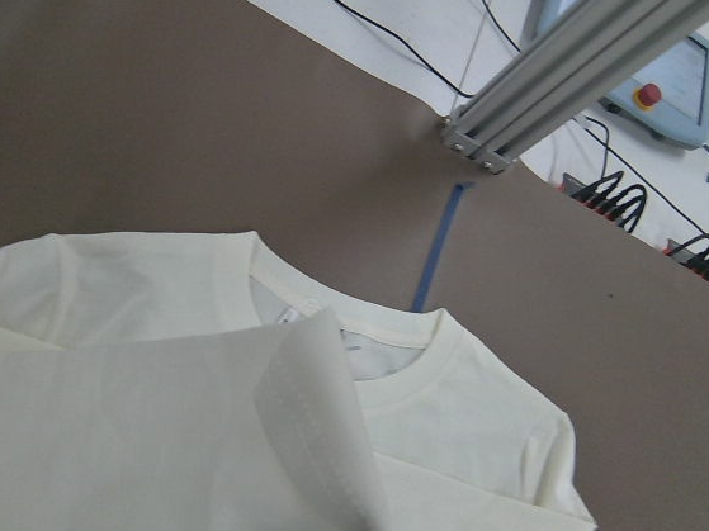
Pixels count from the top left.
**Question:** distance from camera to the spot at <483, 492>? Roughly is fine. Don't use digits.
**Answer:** four hundred thirteen millimetres

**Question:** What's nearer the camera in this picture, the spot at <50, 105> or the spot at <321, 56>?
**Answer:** the spot at <50, 105>

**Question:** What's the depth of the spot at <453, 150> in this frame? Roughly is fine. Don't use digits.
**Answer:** five hundred eleven millimetres

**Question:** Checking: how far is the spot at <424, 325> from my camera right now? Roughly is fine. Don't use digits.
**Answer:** four hundred forty-four millimetres

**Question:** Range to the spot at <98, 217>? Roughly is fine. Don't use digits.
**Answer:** three hundred eighty-seven millimetres

